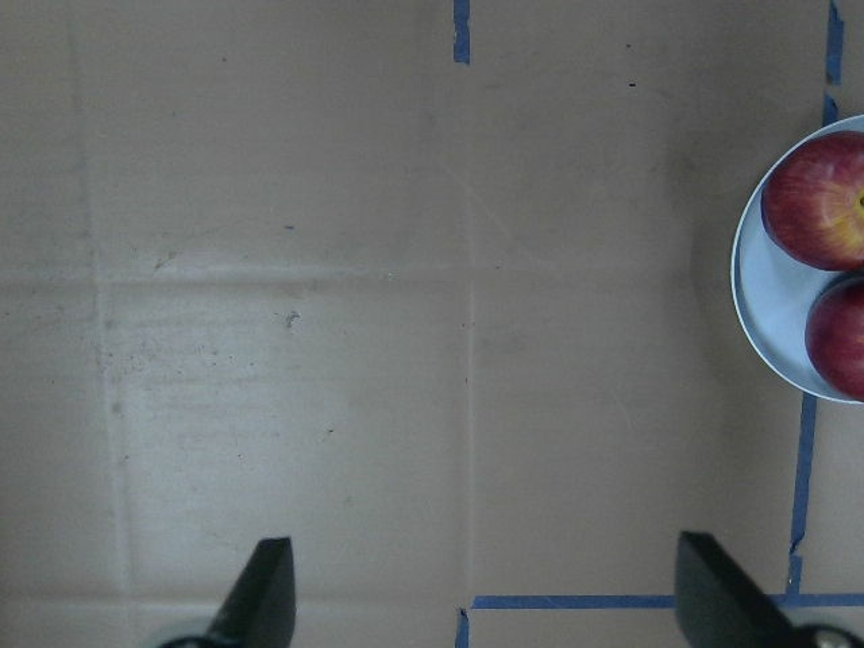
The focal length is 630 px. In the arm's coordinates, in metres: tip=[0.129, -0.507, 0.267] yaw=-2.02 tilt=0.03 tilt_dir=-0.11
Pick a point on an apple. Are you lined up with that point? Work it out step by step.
Apple: at (814, 189)
Where the gripper would land: (459, 379)
Gap right in the picture ≈ 0.194 m
Gap up in the picture ≈ 0.113 m
Picture right, in the arm's axes = (cos(yaw), sin(yaw)) = (cos(-2.02), sin(-2.02)) = (-0.434, -0.901)
Picture up, in the arm's axes = (-sin(yaw), cos(yaw)) = (0.901, -0.434)
Move = gap right · picture right + gap up · picture up = 0.194 · (-0.434, -0.901) + 0.113 · (0.901, -0.434) = (0.018, -0.224) m
Target = tip + move = (0.129, -0.507) + (0.018, -0.224) = (0.147, -0.731) m
Length of the move = √(0.018² + (-0.224)²) = 0.225 m
Lined up (within 0.02 m)? 0.225 ≥ 0.02, so no
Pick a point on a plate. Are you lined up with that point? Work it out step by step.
Plate: at (775, 289)
Where the gripper would land: (459, 379)
Gap right in the picture ≈ 0.207 m
Gap up in the picture ≈ 0.056 m
Picture right, in the arm's axes = (cos(yaw), sin(yaw)) = (cos(-2.02), sin(-2.02)) = (-0.434, -0.901)
Picture up, in the arm's axes = (-sin(yaw), cos(yaw)) = (0.901, -0.434)
Move = gap right · picture right + gap up · picture up = 0.207 · (-0.434, -0.901) + 0.056 · (0.901, -0.434) = (-0.039, -0.211) m
Target = tip + move = (0.129, -0.507) + (-0.039, -0.211) = (0.090, -0.718) m
Length of the move = √((-0.039)² + (-0.211)²) = 0.215 m
Lined up (within 0.02 m)? 0.215 ≥ 0.02, so no
